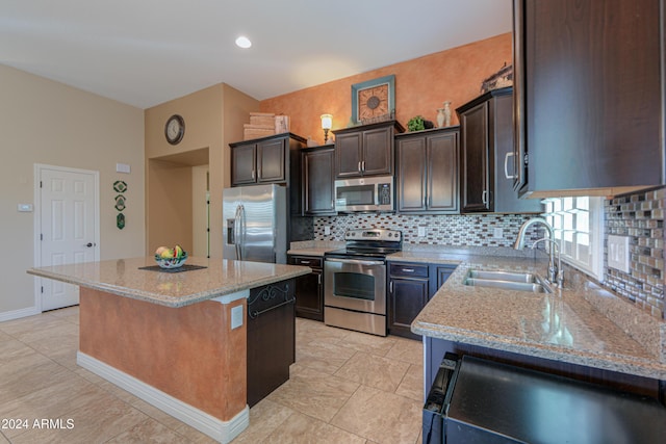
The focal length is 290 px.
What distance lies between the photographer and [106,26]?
2.99 m

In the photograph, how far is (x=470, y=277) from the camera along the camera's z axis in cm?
216

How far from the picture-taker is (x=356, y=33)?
309 cm

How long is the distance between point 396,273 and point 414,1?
258 centimetres

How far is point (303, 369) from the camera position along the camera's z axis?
8.02ft

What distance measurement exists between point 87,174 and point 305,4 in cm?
416

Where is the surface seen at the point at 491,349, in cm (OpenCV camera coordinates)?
(59, 48, 109)

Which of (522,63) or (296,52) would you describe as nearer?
(522,63)

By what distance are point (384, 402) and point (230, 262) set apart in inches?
63.8

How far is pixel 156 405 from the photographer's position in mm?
1939

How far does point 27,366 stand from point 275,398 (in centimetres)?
228

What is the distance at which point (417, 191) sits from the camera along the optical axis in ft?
10.6

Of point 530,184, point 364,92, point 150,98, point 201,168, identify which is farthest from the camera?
point 201,168

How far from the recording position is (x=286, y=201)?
12.4ft

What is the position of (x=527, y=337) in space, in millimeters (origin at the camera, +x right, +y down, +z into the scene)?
(612, 364, 919)

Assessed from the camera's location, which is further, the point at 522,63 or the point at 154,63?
the point at 154,63

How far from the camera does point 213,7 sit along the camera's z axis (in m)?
2.71

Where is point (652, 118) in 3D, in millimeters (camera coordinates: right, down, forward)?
(814, -265, 741)

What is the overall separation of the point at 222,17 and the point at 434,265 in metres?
3.20

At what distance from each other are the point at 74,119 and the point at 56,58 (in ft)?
3.29

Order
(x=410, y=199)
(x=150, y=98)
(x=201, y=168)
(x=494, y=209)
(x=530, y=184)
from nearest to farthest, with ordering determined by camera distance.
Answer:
(x=530, y=184) < (x=494, y=209) < (x=410, y=199) < (x=150, y=98) < (x=201, y=168)

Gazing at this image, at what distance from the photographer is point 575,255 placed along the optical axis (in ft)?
5.28
